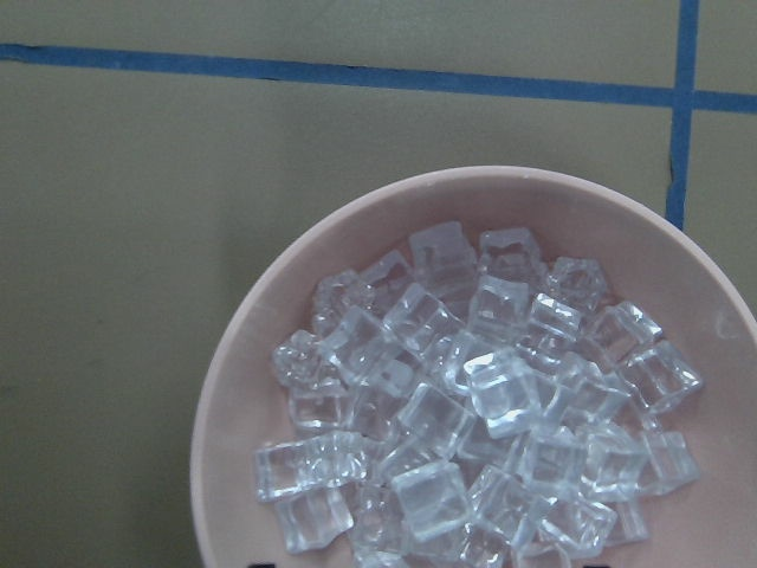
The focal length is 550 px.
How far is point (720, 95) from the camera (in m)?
0.282
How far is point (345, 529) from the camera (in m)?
0.228
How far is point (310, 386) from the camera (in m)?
0.227
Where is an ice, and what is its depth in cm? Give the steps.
Location: (314, 517)
Endpoints: (283, 531), (346, 508)
Apparent size = sqrt((346 - 283)^2 + (531 - 508)^2) = 67 px
Real size: about 2.7 cm
Depth = focal length * real size / apparent size = 550 * 2.7 / 67 = 22.2 cm
